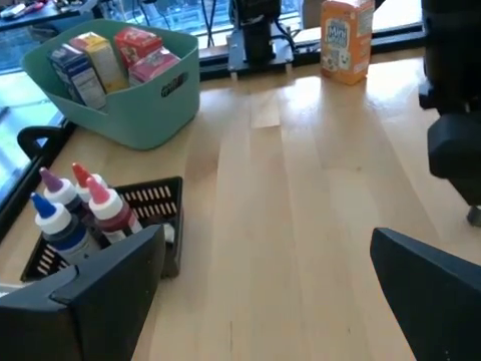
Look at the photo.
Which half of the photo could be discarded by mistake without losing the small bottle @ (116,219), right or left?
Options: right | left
right
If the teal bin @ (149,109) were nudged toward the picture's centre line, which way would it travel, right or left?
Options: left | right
right
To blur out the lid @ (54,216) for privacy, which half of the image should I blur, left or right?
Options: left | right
left
